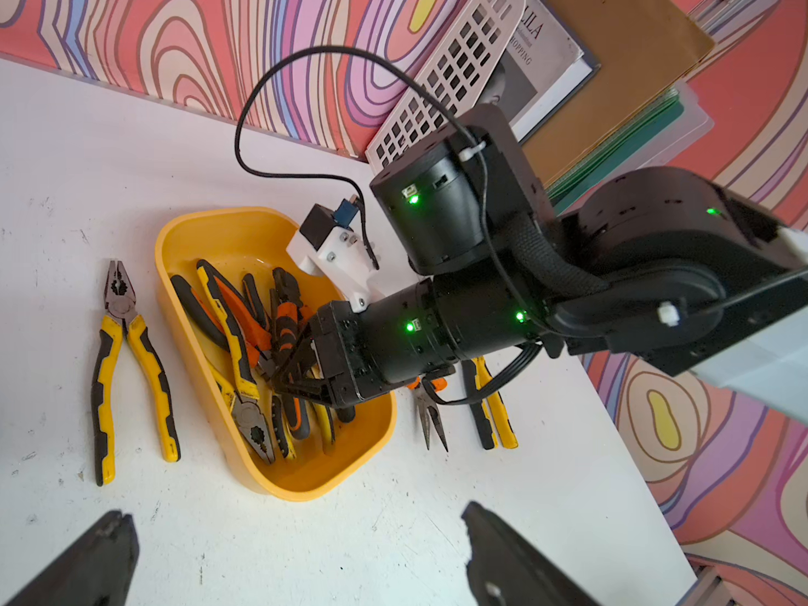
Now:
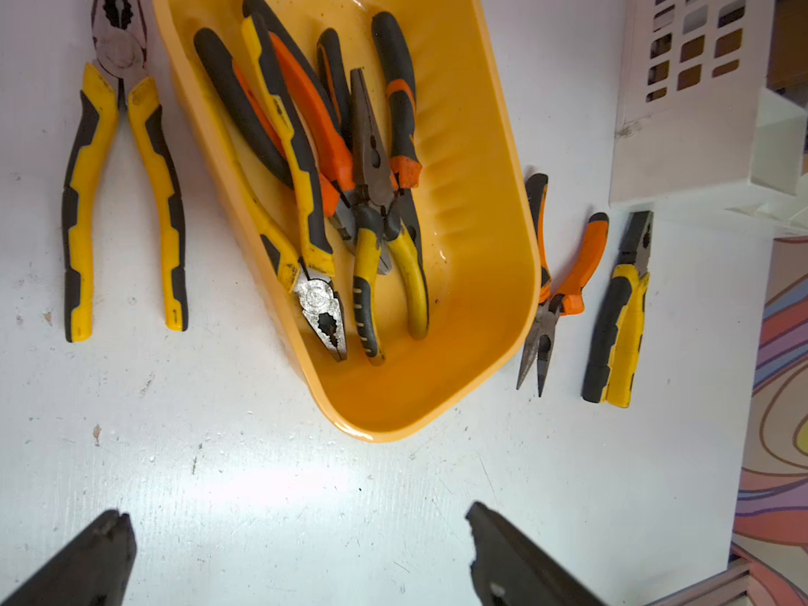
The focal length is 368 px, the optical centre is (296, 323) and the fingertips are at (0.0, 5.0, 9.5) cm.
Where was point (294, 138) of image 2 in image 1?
[227, 319]
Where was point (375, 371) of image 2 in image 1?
[293, 464]
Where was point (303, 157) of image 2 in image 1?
[234, 328]
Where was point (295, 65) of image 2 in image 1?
[225, 288]
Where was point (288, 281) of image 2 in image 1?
[228, 405]
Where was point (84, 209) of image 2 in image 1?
[107, 393]
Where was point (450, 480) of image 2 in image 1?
[413, 542]
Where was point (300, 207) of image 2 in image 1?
[233, 356]
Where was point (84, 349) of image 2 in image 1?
[107, 493]
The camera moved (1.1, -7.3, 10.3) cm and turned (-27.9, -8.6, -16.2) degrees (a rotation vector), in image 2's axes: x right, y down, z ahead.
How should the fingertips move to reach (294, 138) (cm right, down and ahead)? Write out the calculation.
Match in image 1: (227, 319)
Lens distortion: small, but non-square pixels can throw off triangulation
Depth ≈ 18.7 cm
Right of the camera ≈ -0.1 cm
Down from the camera ≈ -8.8 cm
From the fingertips = (right, down, depth) − fingertips = (-0.1, -8.8, 18.7) − (0.0, 5.0, 9.5) = (-0.1, -13.8, 9.2) cm
If I closed now, would that point be between the fingertips? no
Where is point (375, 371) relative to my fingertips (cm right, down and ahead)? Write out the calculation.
Match in image 1: (293, 464)
Lens distortion: small
Without the rotation = (293, 464) rotated by (27.9, 8.6, 16.2) degrees = (335, 282)
Shift in y = 282 − 371 = -89 px
Pixels from centre = 282 − 323 = -41 px
Depth = (focal length × move down − pixels from centre × move ahead) / shift = (368 × (-7.3) − (-41) × 10.3) / (-89) = (-2686.4 − (-422.3)) / (-89) = -2264.1 / (-89) = 25.4 cm
Right of the camera ≈ 5.5 cm
Down from the camera ≈ 3.1 cm
From the fingertips = (right, down, depth) − fingertips = (5.5, 3.1, 25.4) − (0.0, 5.0, 9.5) = (5.5, -1.9, 15.9) cm
If I closed now, would that point be between the fingertips? no
